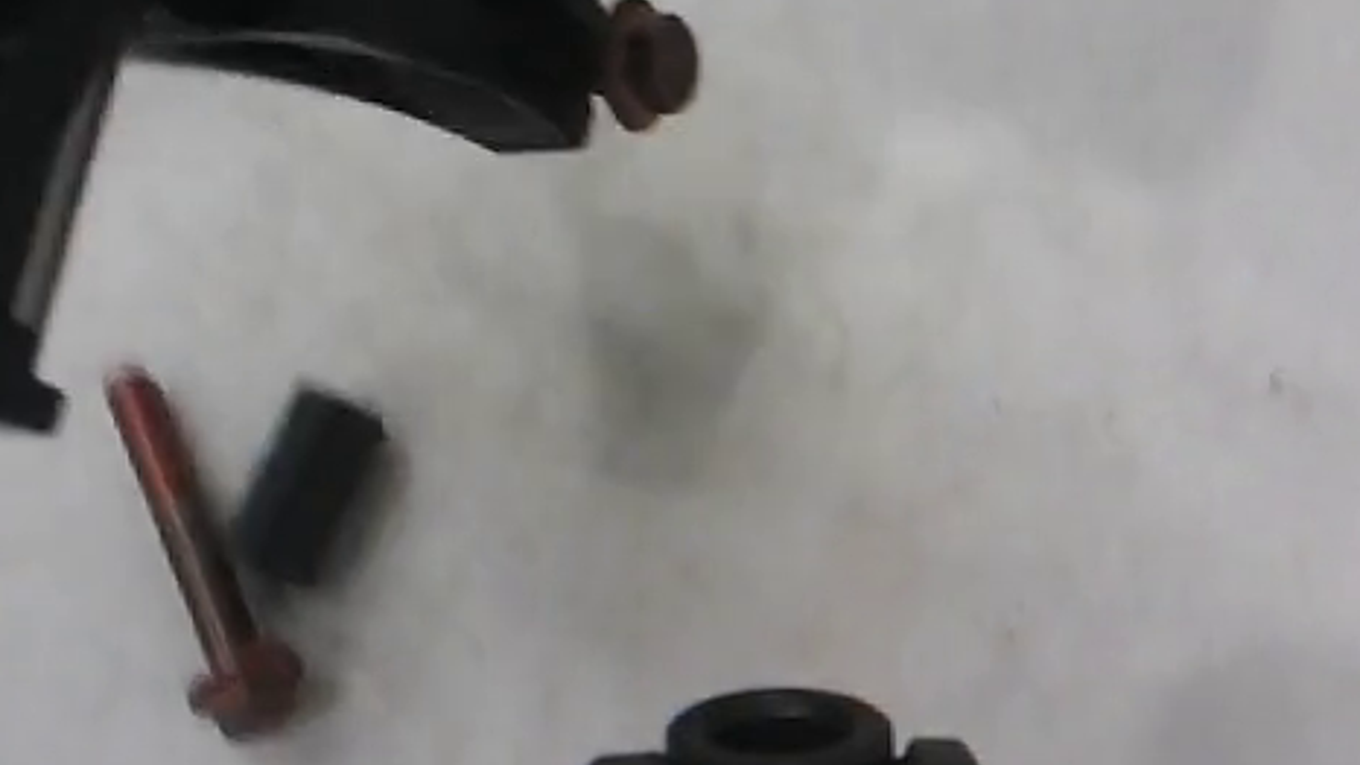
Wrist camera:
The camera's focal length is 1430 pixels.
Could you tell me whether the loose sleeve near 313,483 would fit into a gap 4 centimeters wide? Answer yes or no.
yes
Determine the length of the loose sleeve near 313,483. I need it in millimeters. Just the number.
34
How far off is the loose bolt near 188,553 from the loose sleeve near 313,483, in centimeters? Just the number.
2.3
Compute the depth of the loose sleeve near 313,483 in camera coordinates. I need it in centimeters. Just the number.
23.2
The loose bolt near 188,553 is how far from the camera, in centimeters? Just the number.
23.1
